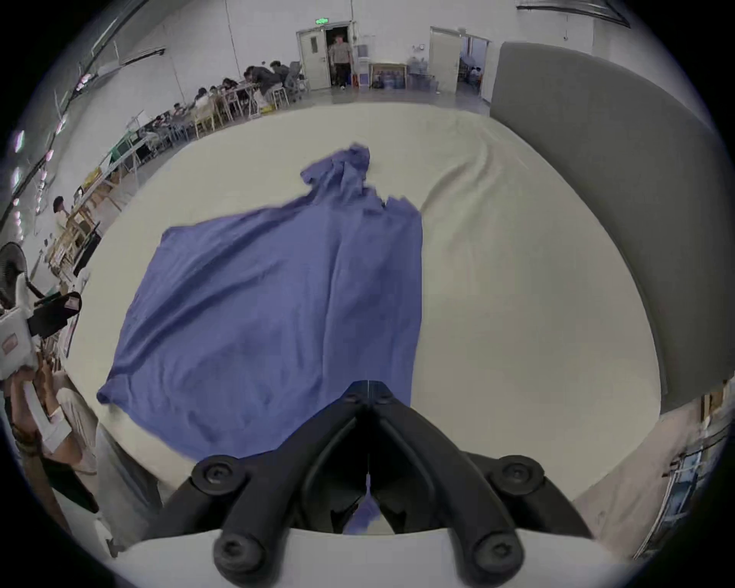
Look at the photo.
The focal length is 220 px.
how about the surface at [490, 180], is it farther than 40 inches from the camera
no

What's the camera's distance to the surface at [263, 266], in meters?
Maybe 0.299 meters.

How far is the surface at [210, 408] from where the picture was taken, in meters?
Roughly 0.197 meters from the viewpoint.

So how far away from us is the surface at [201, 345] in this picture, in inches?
Close to 9.3 inches.

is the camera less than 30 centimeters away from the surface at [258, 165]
no

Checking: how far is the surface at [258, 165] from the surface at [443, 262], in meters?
Looks like 0.555 meters.

